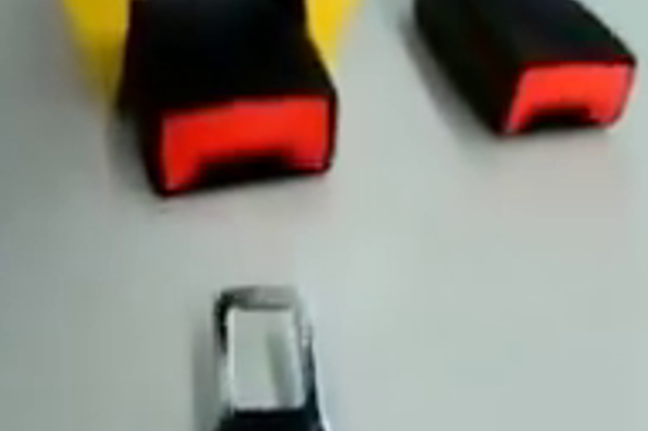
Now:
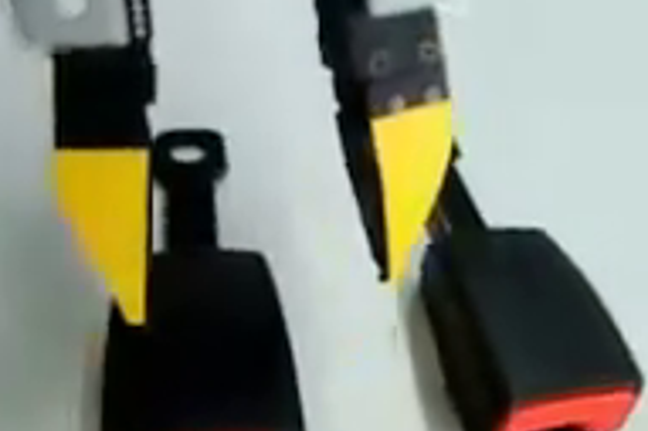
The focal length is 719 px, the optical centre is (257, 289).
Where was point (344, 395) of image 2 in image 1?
[358, 99]
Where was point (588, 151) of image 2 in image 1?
out of view
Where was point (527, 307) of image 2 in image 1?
[515, 6]
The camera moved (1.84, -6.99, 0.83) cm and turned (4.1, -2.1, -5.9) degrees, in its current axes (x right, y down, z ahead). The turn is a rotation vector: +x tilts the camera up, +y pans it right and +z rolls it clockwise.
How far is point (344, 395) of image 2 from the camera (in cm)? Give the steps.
Same point in image 1: (358, 99)
Lens distortion: small
Corrected for the turn = (358, 99) rotated by (-4.1, 2.1, 5.9) degrees = (399, 165)
Disparity in y = 165 − 395 = -230 px
Pixels from centre = 165 − 289 = -124 px
Depth = (focal length × move down − pixels from centre × move ahead) ÷ disparity = (719 × (-6.99) − (-124) × 0.83) ÷ (-230) = (-5025.81 − (-102.92)) ÷ (-230) = -4922.89 ÷ (-230) = 21.4 cm
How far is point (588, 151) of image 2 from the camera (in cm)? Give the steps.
Same point in image 1: out of view, so can't triangulate
Depth by eye ≈ 29.3 cm
